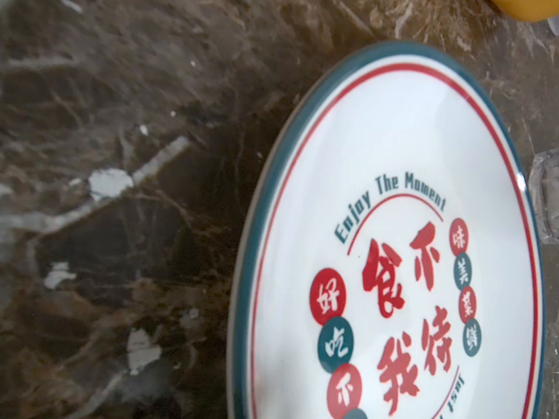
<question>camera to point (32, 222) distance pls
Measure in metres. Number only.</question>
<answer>0.084</answer>
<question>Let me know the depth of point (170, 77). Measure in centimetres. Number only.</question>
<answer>10.8</answer>
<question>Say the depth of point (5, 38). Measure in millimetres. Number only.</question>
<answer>86</answer>
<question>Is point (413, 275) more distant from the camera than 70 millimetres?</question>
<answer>yes</answer>
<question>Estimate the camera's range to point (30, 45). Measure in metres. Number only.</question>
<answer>0.089</answer>
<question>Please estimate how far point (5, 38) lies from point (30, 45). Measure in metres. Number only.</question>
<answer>0.004</answer>
